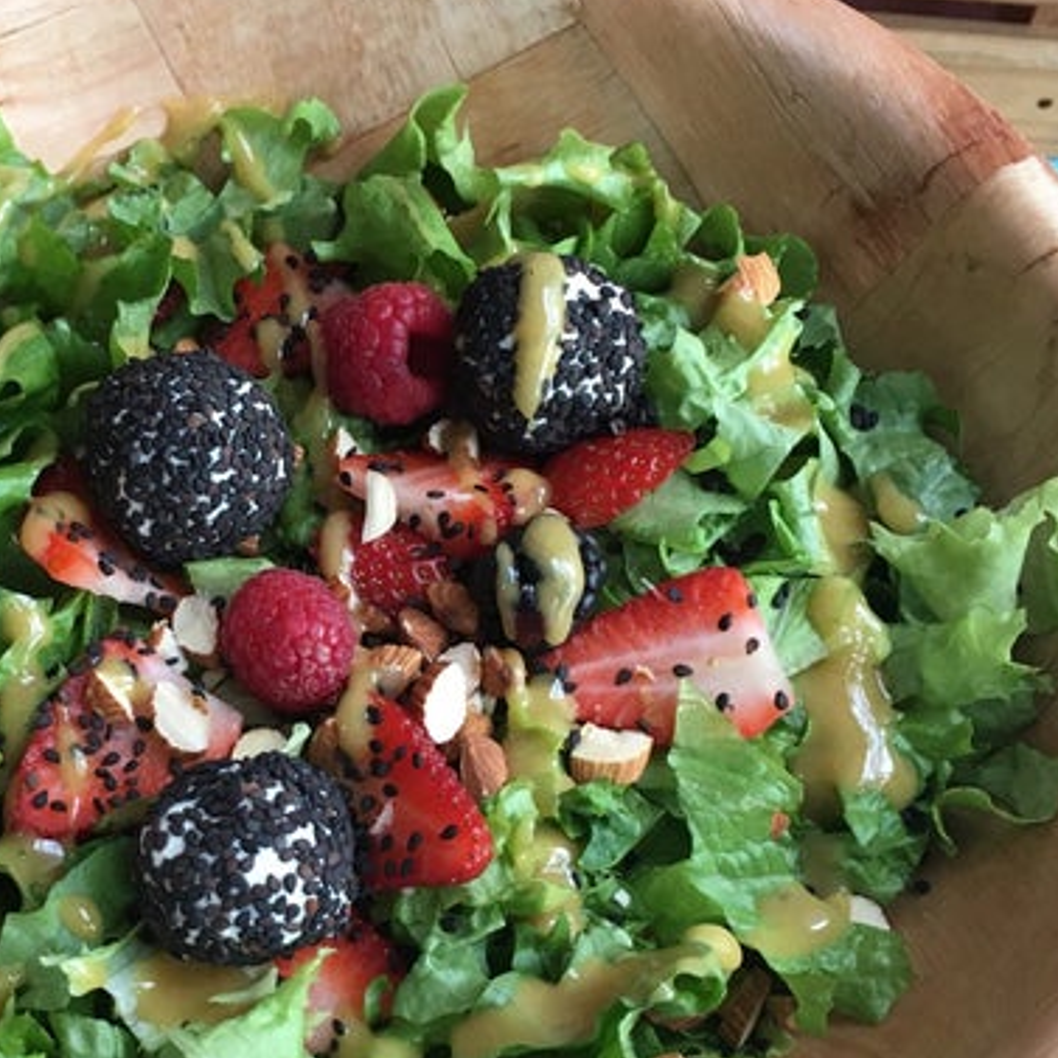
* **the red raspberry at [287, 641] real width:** 0.02 meters
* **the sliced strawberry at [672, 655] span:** 0.03 meters
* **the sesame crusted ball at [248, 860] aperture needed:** 0.03 meters
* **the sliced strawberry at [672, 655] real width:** 0.02 meters
